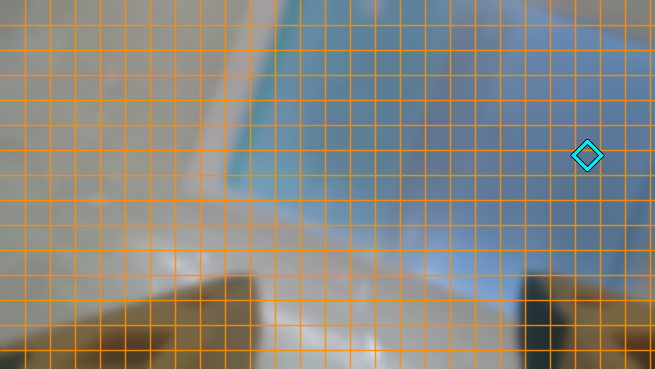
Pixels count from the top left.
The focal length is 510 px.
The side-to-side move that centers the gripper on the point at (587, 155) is 6.3 centimeters to the right.
